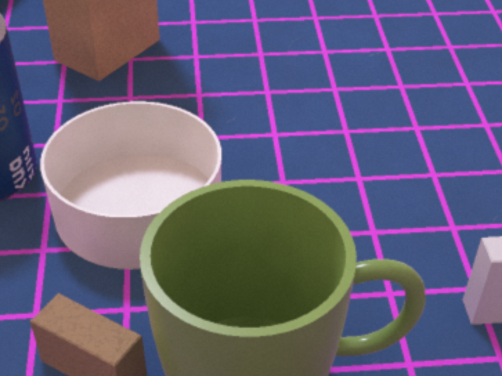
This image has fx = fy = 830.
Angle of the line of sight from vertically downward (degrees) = 48
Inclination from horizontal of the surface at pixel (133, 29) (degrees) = 90
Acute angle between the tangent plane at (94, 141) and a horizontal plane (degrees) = 88
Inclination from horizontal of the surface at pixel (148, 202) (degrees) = 0
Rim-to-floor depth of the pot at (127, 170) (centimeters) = 4.1
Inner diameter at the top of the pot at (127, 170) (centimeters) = 10.4
